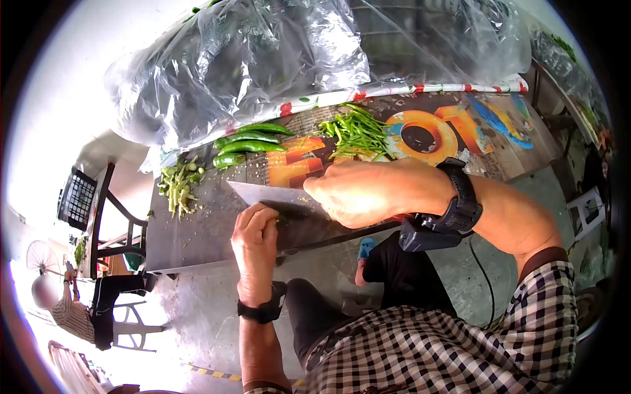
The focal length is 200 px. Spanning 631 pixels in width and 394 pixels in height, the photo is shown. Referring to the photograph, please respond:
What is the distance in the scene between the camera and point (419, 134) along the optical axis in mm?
330

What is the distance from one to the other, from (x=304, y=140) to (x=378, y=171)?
0.797 ft

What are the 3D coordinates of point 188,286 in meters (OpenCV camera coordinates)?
(-0.870, 0.578, 1.108)

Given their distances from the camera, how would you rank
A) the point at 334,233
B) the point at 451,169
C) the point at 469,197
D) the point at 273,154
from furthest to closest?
the point at 273,154
the point at 334,233
the point at 451,169
the point at 469,197

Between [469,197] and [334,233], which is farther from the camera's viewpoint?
[334,233]

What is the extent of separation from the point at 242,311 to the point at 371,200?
0.798 ft

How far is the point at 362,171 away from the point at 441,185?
0.071 m

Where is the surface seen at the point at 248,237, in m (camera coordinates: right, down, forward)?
(-0.088, 0.046, 0.258)

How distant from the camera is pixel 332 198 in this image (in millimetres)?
191

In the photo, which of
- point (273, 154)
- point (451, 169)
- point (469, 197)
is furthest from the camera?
point (273, 154)

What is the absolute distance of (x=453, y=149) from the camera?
30.2 centimetres

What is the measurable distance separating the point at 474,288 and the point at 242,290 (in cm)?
112.7

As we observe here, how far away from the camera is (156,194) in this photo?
433 mm

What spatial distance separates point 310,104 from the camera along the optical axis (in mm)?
379

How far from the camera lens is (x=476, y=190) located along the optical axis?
13.0 cm

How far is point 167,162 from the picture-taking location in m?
0.445

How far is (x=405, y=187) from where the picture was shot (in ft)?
0.477

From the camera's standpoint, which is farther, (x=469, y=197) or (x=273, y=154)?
(x=273, y=154)

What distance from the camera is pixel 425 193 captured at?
0.140 m

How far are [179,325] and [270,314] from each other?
1374 millimetres

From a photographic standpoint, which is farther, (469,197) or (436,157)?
(436,157)

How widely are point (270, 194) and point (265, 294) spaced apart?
0.473ft

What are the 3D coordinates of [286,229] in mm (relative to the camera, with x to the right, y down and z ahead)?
(-44, 41, 316)
